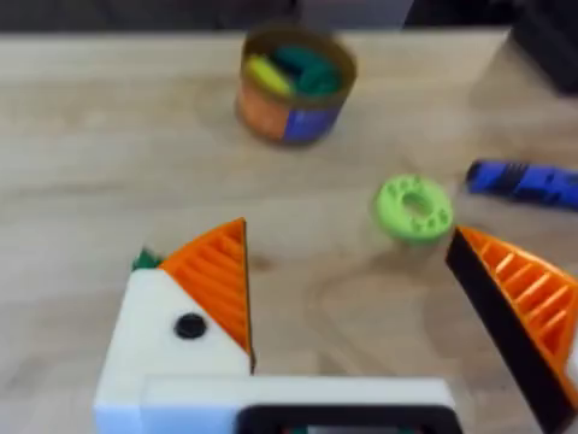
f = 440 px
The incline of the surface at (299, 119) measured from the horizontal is 87 degrees.
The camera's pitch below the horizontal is 54 degrees.
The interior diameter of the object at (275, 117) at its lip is 12.7 centimetres.
